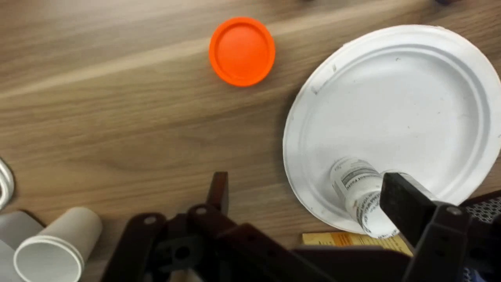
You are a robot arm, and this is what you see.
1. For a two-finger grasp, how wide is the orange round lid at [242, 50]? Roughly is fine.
50 mm
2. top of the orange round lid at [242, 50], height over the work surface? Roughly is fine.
56 mm
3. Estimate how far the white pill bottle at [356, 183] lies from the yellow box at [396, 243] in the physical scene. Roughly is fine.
115 mm
